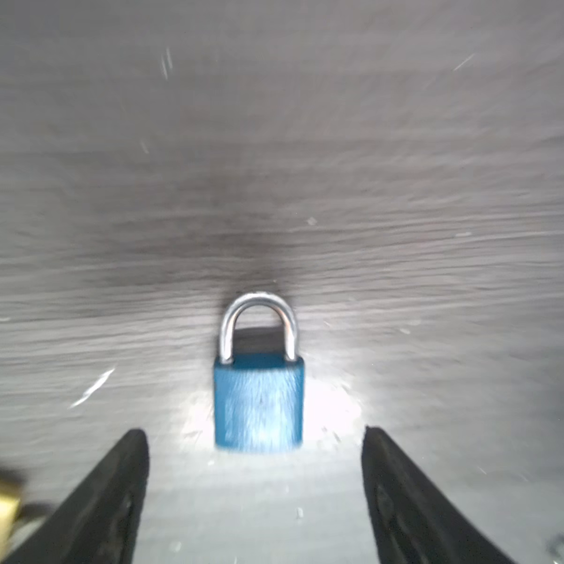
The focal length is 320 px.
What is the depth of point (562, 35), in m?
0.125
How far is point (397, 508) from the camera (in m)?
0.074
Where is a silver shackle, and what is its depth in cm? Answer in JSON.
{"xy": [257, 298], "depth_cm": 13.1}
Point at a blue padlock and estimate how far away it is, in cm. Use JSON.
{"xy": [257, 380], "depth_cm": 12.5}
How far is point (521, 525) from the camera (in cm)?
16.8
